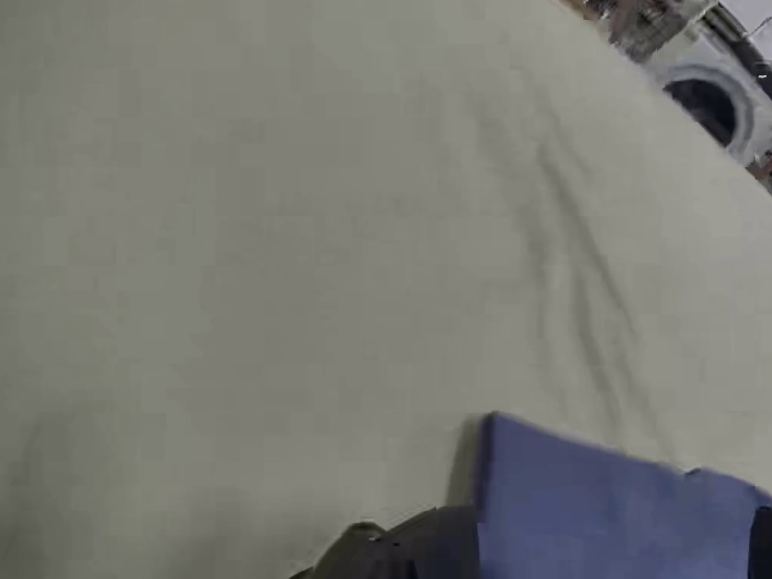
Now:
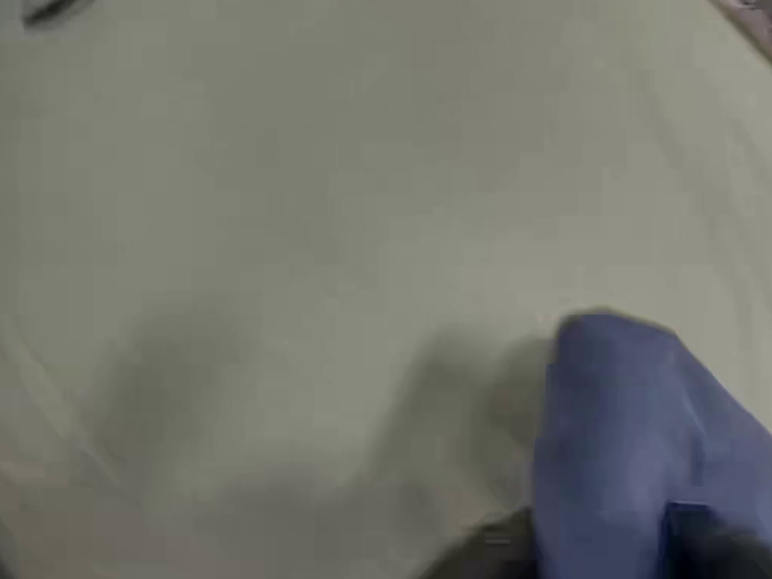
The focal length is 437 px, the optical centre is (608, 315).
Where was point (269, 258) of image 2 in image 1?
out of view
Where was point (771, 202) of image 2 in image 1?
[500, 45]
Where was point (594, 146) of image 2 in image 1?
out of view
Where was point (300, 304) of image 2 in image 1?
out of view
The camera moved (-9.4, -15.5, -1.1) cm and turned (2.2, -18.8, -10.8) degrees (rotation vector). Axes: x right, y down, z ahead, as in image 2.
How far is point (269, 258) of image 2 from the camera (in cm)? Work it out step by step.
Match in image 1: out of view, so can't triangulate
Estimated depth ≈ 13.9 cm
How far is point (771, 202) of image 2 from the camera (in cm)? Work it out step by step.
Match in image 1: (500, 45)
Lens distortion: too large to triangulate
Estimated depth ≈ 42.2 cm
